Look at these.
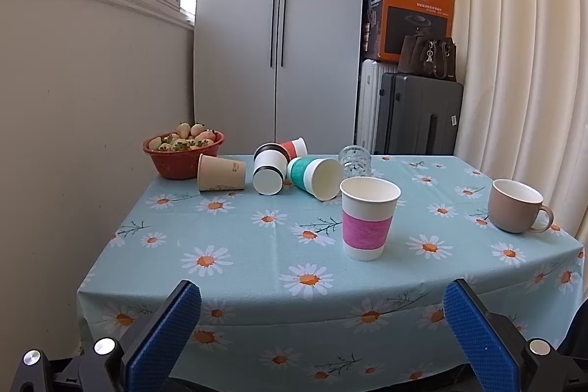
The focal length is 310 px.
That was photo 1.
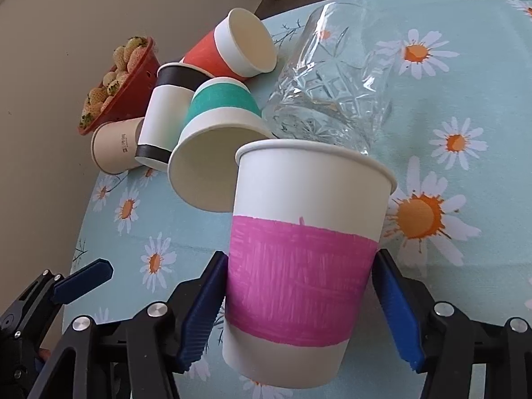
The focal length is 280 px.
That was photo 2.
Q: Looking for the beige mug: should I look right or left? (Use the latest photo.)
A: left
